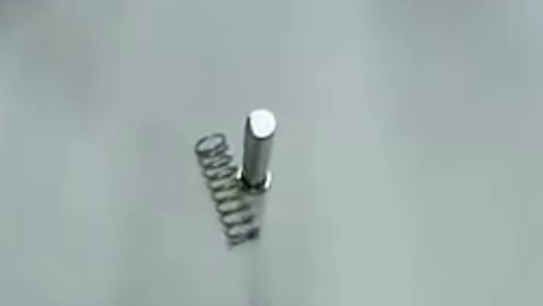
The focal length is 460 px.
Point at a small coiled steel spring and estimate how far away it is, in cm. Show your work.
Pixel: (231, 201)
Endpoints: (208, 137), (246, 240)
Apparent span = √((246 − 208)² + (240 − 137)²) = 110 px
True span ≈ 5.6 cm
Distance from the camera = focal length × true span / apparent span = 460 × 5.6 / 110 = 23.4 cm
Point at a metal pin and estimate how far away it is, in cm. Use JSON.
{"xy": [261, 126], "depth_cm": 16.7}
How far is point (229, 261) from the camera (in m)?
0.209
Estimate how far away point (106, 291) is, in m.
0.202
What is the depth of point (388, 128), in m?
0.238
